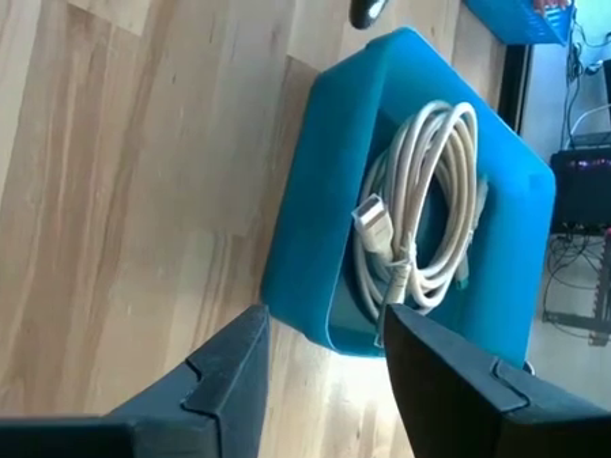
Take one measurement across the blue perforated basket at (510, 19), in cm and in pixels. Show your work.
True size ≈ 8.6 cm
Opposite edges: (483, 22), (570, 22)
Size in pixels = 570 - 483 = 87 px
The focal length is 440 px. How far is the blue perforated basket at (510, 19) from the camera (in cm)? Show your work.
Distance from the camera = focal length × true size / size in pixels = 440 × 8.6 / 87 = 43.5 cm
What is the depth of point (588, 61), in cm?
286.4
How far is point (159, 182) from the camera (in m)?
0.230
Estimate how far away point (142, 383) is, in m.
0.233
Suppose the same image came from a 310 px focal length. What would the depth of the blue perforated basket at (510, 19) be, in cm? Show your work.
Distance from the camera = focal length × true size / size in pixels = 310 × 8.6 / 87 = 30.6 cm
